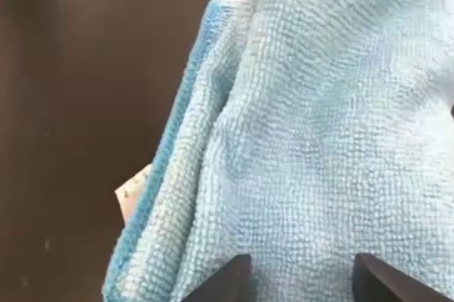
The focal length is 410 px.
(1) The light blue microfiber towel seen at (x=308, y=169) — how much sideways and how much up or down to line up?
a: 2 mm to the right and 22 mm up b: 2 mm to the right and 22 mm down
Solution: a
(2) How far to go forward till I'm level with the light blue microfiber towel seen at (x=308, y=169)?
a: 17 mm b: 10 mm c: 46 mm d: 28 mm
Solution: d
